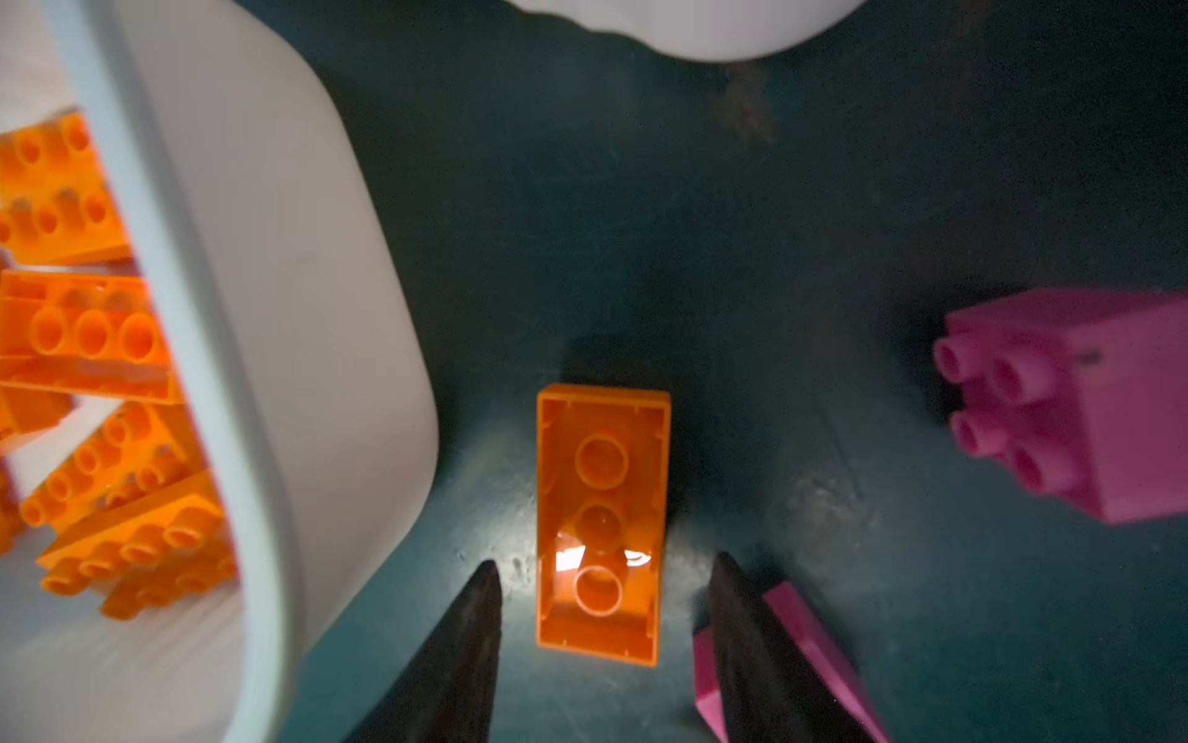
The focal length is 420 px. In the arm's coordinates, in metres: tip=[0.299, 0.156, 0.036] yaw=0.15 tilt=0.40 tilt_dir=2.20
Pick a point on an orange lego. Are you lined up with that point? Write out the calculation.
Orange lego: at (601, 514)
Spot straight below the gripper: (601, 550)
Error right in the image ≈ 0.000 m
Error up in the image ≈ 0.008 m
Image right, in the arm's axes = (cos(yaw), sin(yaw)) = (cos(0.15), sin(0.15)) = (0.989, 0.149)
Image up, in the arm's axes = (-sin(yaw), cos(yaw)) = (-0.149, 0.989)
Move = error right × image right + error up × image up = 0.000 × (0.989, 0.149) + 0.008 × (-0.149, 0.989) = (-0.001, 0.008) m
Target = tip + move = (0.299, 0.156) + (-0.001, 0.008) = (0.298, 0.164) m
Distance to move = √((-0.001)² + 0.008²) = 0.008 m
Lined up (within 0.02 m)? 0.008 < 0.02, so yes
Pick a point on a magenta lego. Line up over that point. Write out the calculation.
Magenta lego: at (1080, 412)
Spot straight below the gripper: (601, 550)
Error right in the image ≈ 0.083 m
Error up in the image ≈ 0.042 m
Image right, in the arm's axes = (cos(yaw), sin(yaw)) = (cos(0.15), sin(0.15)) = (0.989, 0.149)
Image up, in the arm's axes = (-sin(yaw), cos(yaw)) = (-0.149, 0.989)
Move = error right × image right + error up × image up = 0.083 × (0.989, 0.149) + 0.042 × (-0.149, 0.989) = (0.076, 0.054) m
Target = tip + move = (0.299, 0.156) + (0.076, 0.054) = (0.375, 0.210) m
Distance to move = √(0.076² + 0.054²) = 0.093 m
Lined up before moving (within 0.02 m)? 0.093 ≥ 0.02, so no
